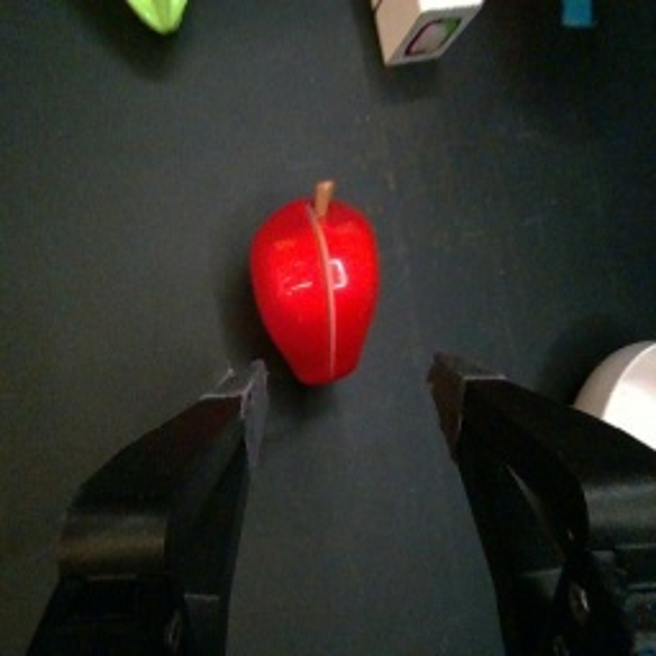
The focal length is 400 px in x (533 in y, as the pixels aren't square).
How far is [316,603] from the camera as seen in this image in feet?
0.62

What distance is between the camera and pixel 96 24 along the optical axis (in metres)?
0.18

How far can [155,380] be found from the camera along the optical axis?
0.567 ft

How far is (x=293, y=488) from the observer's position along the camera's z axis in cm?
18.9

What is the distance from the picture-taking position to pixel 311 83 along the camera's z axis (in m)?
0.21

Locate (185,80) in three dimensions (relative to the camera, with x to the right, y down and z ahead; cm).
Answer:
(-6.7, -8.6, 18.7)

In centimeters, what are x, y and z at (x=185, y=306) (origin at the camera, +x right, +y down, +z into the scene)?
(-6.4, -0.7, 17.9)

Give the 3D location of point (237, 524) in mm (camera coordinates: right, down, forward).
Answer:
(-26, 42, 112)

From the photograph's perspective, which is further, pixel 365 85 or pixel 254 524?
pixel 365 85

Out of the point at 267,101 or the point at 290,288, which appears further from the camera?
the point at 267,101

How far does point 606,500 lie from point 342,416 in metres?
0.14

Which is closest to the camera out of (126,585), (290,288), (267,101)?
(126,585)

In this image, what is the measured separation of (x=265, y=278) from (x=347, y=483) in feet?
0.29

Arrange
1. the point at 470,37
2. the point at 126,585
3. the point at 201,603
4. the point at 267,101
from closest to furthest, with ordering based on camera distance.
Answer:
the point at 126,585 < the point at 201,603 < the point at 267,101 < the point at 470,37

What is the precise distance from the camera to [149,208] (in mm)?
177

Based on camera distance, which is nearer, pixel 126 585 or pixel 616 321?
pixel 126 585

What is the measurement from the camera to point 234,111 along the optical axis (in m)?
0.19

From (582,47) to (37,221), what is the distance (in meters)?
0.34

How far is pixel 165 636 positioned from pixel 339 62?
20.8 centimetres

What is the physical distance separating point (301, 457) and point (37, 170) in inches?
5.73

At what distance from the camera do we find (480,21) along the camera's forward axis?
24.9 centimetres

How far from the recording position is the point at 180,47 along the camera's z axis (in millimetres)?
187

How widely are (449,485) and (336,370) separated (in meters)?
0.10
